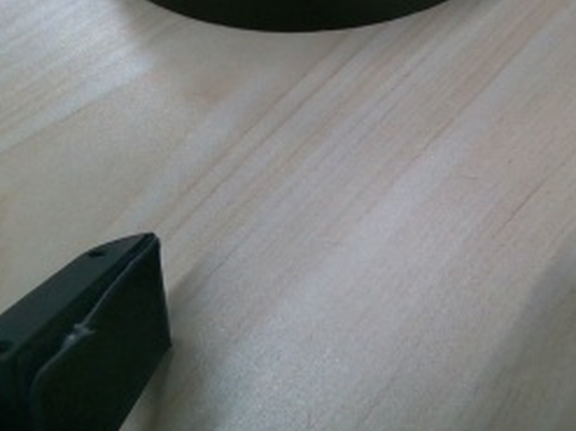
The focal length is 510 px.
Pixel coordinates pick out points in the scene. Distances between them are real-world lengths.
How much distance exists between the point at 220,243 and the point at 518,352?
2.64 inches

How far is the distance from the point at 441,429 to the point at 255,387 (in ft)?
0.120

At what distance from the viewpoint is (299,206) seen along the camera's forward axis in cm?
11.7

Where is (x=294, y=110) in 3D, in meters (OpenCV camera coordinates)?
(0.002, -0.027, 0.129)

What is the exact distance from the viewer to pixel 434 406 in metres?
0.094

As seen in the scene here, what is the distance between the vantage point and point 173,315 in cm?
10.9

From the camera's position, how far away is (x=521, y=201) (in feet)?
0.364

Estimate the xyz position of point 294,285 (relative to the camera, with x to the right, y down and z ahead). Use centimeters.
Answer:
(0.2, 1.5, 10.8)

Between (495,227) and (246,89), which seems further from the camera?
(246,89)

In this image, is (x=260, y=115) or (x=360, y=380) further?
(x=260, y=115)

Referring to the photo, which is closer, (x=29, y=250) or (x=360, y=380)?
(x=360, y=380)

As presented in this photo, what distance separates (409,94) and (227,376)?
81 mm

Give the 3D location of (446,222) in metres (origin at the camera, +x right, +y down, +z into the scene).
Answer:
(0.036, 0.002, 0.111)

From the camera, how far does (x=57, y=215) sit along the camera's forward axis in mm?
123

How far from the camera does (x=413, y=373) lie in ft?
0.319

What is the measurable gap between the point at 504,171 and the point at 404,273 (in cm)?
3.6

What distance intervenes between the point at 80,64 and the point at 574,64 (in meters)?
0.133

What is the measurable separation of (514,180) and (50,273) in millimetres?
107

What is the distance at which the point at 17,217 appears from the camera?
12.4 cm

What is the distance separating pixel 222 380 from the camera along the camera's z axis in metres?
0.101

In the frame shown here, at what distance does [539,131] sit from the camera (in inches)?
4.68
